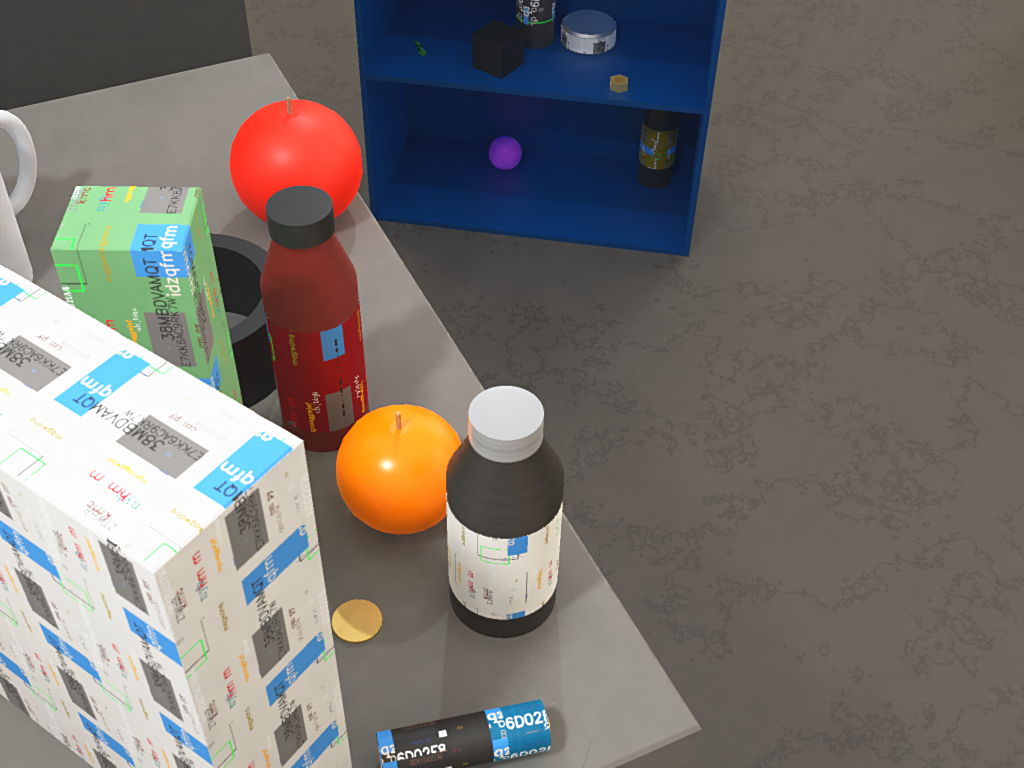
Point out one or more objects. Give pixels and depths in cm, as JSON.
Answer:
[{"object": "battery", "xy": [467, 738], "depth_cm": 51.3}, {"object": "coin", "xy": [357, 621], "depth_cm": 57.3}]

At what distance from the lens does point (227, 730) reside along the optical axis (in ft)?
1.36

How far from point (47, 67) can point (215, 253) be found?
1.229 ft

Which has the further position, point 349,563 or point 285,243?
point 349,563

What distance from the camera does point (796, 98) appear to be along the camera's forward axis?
2.37 meters

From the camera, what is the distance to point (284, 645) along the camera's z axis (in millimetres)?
421

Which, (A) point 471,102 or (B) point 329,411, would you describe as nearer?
(B) point 329,411

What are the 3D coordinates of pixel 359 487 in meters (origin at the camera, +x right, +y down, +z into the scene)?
(-0.070, 0.047, 0.578)

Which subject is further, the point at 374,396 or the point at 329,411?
the point at 374,396

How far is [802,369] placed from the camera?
1856 millimetres

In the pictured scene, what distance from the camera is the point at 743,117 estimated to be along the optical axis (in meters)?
2.32

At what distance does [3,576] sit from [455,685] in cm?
20.3

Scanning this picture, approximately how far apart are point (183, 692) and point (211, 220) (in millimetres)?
448

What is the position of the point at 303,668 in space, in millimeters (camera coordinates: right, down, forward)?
(-73, 99, 440)

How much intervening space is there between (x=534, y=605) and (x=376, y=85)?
153.9cm

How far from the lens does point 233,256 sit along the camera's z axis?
2.260 feet

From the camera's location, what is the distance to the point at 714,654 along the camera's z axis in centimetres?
150.8

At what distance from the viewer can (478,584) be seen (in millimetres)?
545
